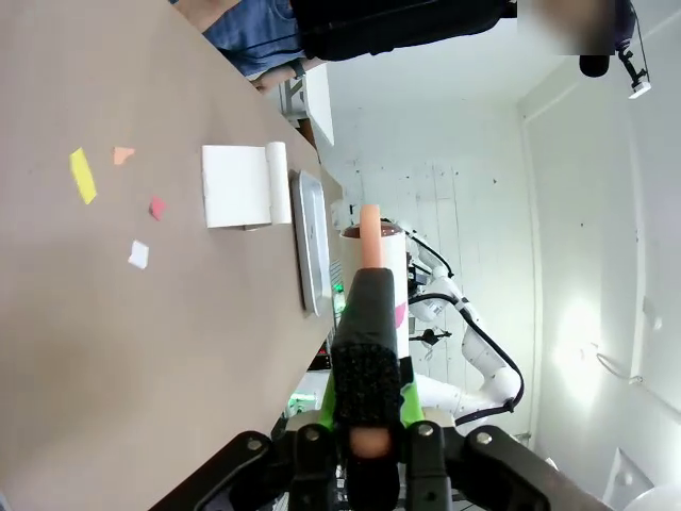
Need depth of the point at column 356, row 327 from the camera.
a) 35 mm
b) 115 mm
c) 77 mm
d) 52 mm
b)
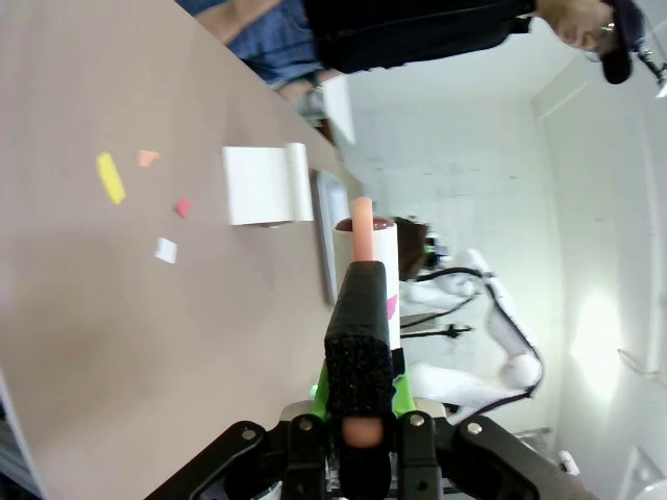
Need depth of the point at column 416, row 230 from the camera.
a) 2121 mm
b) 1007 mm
b)
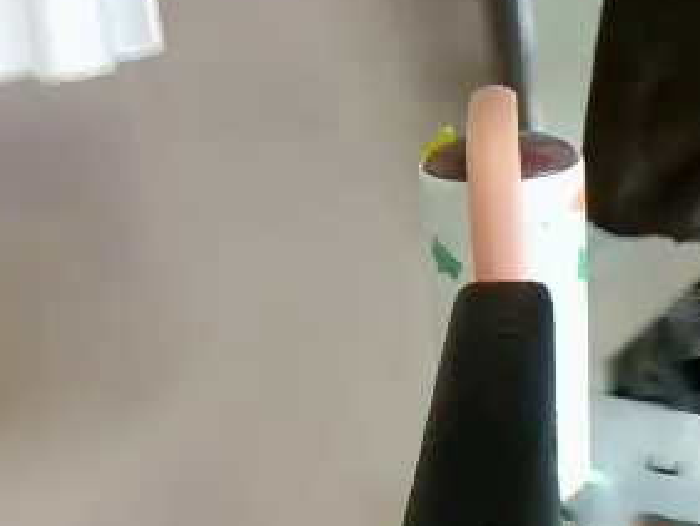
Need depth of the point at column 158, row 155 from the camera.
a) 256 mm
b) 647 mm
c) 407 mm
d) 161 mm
c)
